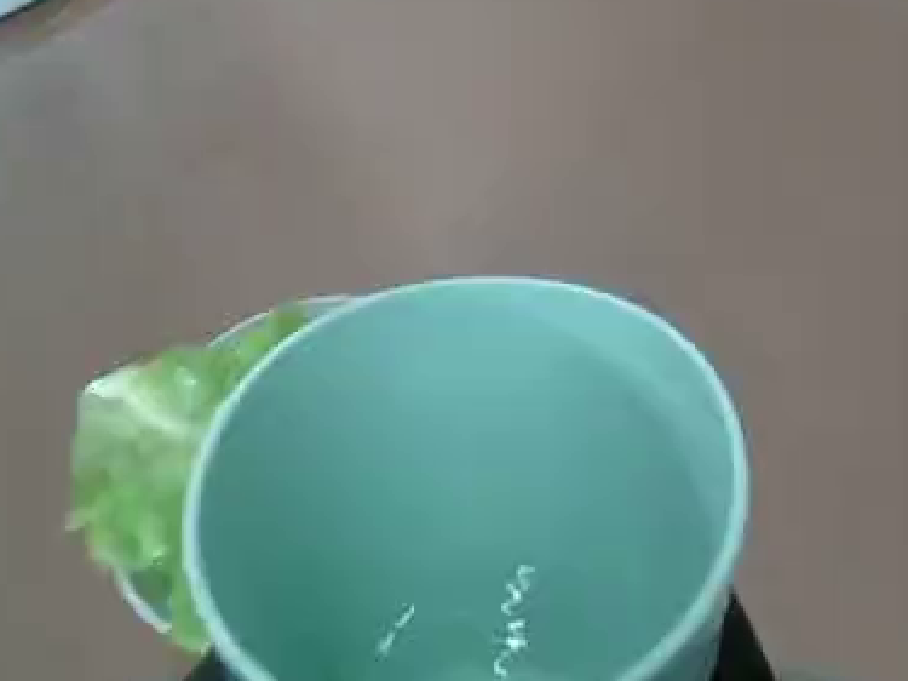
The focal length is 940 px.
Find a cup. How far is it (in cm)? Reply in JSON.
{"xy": [466, 514], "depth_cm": 15.1}
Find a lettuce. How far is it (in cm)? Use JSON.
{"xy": [144, 418], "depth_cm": 29.7}
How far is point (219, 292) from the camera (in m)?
0.404
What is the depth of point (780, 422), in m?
0.309
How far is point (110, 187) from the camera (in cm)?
46.7
